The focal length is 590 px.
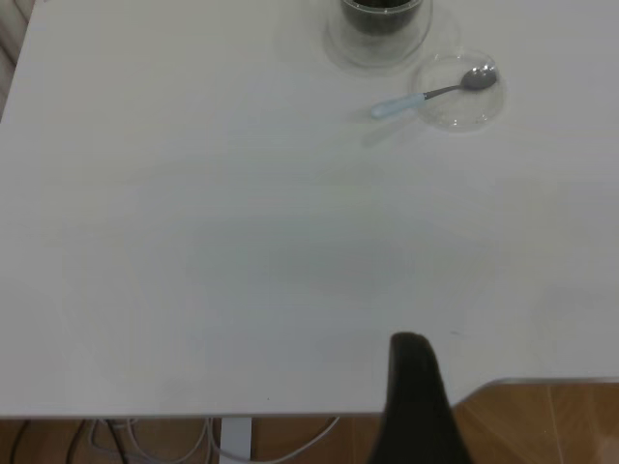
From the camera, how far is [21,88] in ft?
1.970

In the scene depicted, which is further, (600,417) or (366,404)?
(600,417)

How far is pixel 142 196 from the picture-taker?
21.36 inches

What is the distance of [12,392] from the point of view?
47.3 cm

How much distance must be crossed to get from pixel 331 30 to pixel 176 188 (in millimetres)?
234

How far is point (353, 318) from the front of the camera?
0.486 meters

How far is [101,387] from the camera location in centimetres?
47.2

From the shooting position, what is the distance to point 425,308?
1.598 ft

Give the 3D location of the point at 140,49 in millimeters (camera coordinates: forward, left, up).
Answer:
(615, 181, 195)

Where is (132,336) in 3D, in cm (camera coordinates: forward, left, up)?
(48.8, 15.1, -8.0)

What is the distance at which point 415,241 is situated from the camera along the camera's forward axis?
513 millimetres

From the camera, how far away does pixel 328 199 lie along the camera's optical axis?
0.533 m

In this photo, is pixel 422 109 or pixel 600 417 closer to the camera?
pixel 422 109

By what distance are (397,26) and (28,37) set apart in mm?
386

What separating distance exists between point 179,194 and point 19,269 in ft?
0.490

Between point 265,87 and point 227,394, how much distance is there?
0.985 feet

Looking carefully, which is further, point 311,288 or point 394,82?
point 394,82

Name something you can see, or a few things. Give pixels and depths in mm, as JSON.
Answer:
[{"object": "spoon", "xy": [434, 91], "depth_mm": 576}]
